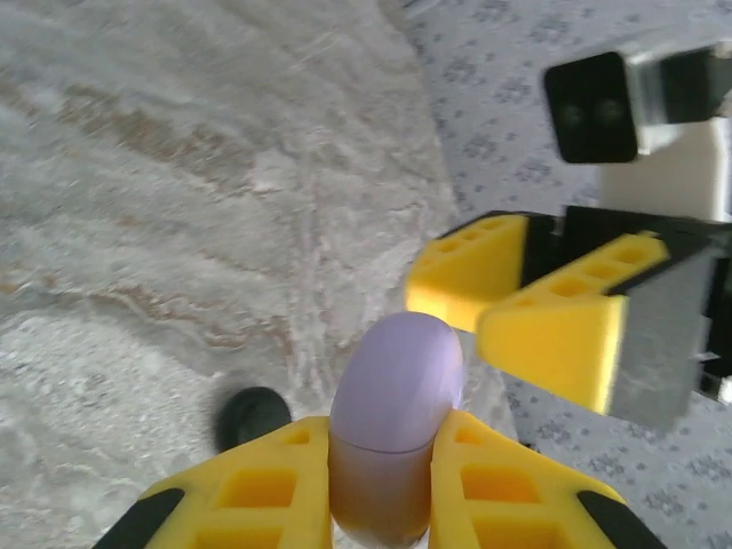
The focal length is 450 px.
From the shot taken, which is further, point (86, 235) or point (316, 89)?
point (316, 89)

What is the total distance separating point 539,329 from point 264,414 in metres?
0.18

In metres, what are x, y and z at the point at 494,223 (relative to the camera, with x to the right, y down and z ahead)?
(0.054, -0.023, 0.198)

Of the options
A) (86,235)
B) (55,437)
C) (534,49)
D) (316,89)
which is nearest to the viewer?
(55,437)

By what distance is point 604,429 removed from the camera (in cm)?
67.7

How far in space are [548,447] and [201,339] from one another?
2.155ft

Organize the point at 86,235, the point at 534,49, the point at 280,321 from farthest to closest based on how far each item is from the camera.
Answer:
the point at 534,49, the point at 280,321, the point at 86,235

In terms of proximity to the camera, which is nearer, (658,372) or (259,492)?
(259,492)

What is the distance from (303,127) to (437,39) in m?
0.41

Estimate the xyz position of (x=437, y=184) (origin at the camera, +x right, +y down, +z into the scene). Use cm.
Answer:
(8.6, -11.8, 58.8)

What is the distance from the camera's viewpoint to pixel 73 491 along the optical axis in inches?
7.44

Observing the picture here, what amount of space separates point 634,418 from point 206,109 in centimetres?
28.5

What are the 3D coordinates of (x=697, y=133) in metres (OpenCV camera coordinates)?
(0.117, -0.051, 0.160)

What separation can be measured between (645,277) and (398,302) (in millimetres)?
329

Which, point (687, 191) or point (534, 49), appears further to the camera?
point (534, 49)

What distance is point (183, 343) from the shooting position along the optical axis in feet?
0.80

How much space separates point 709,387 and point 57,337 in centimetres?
25.8

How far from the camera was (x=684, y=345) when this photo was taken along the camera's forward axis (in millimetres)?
131

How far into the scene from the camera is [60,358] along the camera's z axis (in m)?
0.19

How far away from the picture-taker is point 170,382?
23.4cm

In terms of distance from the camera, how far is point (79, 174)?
0.705ft

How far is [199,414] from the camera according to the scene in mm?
244

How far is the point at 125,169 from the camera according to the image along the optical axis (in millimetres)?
235
